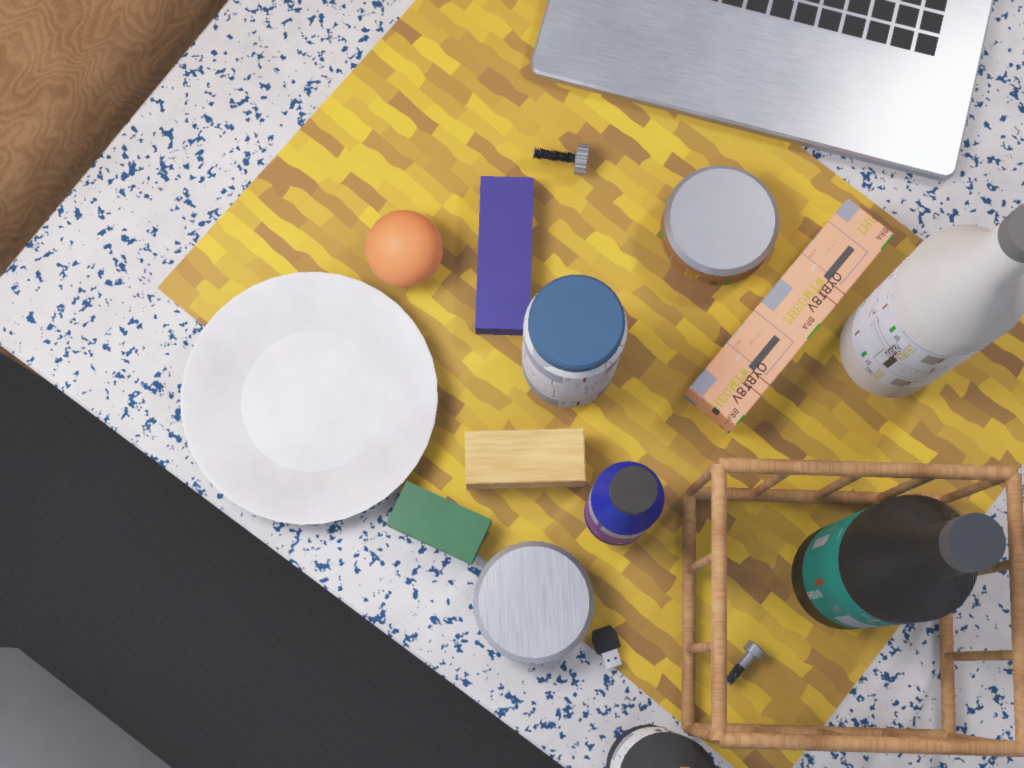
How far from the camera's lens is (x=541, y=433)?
3.371ft

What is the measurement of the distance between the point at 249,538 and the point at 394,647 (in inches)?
8.74

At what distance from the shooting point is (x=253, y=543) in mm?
1763

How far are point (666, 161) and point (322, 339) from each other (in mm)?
294

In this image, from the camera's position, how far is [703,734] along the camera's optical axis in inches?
36.04

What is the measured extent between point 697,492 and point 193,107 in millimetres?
483

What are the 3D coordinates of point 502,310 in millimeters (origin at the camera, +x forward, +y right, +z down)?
(1060, -7, -54)

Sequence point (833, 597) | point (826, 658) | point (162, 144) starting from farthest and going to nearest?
point (162, 144), point (826, 658), point (833, 597)

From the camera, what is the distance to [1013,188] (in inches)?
43.36

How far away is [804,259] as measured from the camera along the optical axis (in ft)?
3.44

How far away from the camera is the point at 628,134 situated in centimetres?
110.7

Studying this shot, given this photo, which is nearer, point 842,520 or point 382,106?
point 842,520

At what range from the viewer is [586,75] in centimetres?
110.4

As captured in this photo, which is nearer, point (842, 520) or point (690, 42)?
point (842, 520)

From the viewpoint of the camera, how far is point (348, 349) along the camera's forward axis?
107.0cm

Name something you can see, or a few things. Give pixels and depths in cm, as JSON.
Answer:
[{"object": "bolt", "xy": [566, 157], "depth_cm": 108.8}, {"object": "block", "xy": [439, 522], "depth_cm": 102.8}]

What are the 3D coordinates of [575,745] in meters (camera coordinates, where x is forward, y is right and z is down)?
(1.021, 0.045, 0.256)
